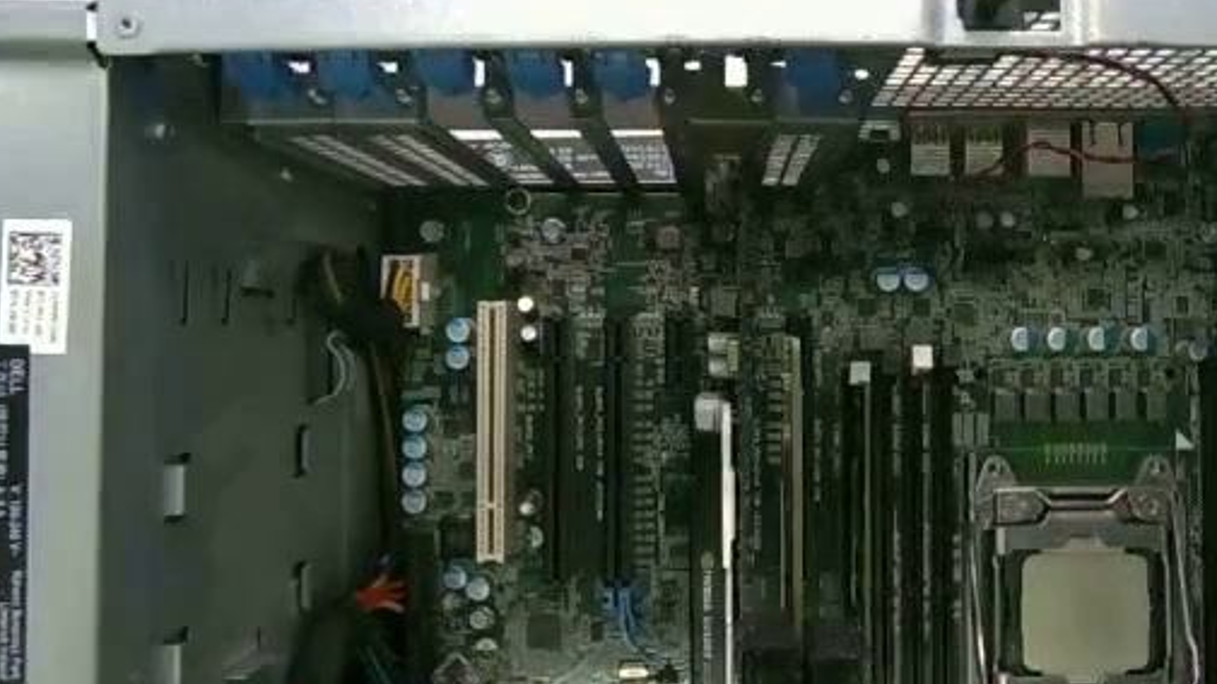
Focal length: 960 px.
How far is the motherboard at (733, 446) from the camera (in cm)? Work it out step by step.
Actual size ~ 27.3 cm
Edge pixels: (402, 449), (1205, 443)
Size in pixels = sqrt((1205 - 402)**2 + (449 - 443)**2) = 803 px
Depth = focal length * actual size / size in pixels = 960 * 27.3 / 803 = 32.6 cm
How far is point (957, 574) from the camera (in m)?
0.325
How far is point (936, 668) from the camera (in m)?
0.323
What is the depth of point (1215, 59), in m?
0.202
